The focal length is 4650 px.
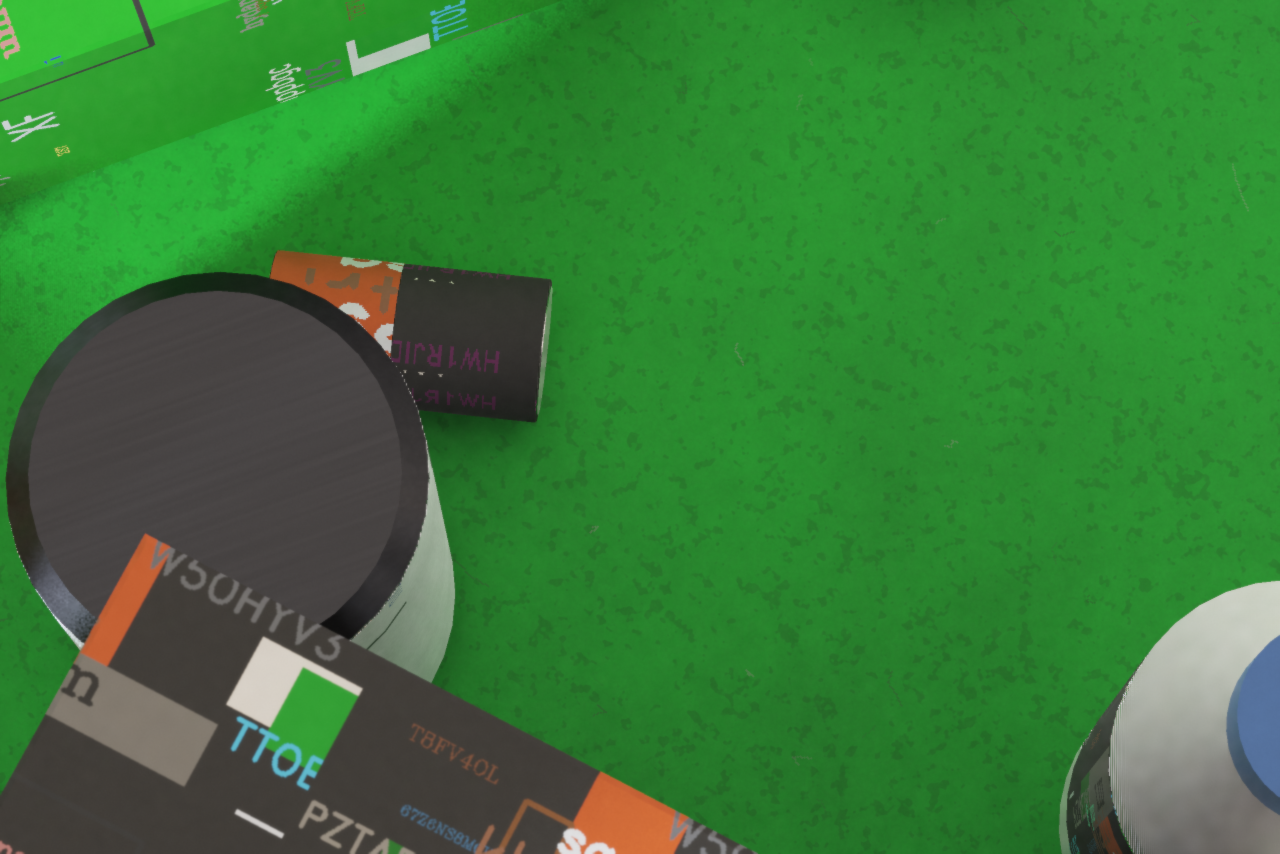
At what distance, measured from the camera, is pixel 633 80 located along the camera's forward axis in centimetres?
86.1

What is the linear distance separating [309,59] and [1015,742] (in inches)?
6.97

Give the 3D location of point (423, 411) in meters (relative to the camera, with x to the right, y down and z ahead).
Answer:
(-0.039, -0.003, 0.848)

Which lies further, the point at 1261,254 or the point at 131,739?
the point at 1261,254

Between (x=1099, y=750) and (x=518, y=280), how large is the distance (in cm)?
14.2

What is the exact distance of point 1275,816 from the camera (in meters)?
0.706

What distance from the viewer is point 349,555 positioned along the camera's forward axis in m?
0.719

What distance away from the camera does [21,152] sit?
829 millimetres

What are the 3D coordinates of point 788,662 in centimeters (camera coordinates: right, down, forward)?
(2.7, 4.2, 84.0)

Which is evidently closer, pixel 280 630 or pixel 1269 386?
pixel 280 630

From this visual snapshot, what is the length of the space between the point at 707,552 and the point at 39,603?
121 mm

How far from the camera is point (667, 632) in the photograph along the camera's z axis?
0.841 metres

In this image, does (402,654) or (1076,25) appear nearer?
(402,654)

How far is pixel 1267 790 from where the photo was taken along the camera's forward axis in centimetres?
69.1

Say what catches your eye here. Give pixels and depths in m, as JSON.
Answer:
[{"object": "battery", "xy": [442, 328], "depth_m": 0.825}]

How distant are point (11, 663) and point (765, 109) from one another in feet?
0.562

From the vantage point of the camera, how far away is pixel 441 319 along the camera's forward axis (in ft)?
2.707

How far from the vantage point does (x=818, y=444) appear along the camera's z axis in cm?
84.7
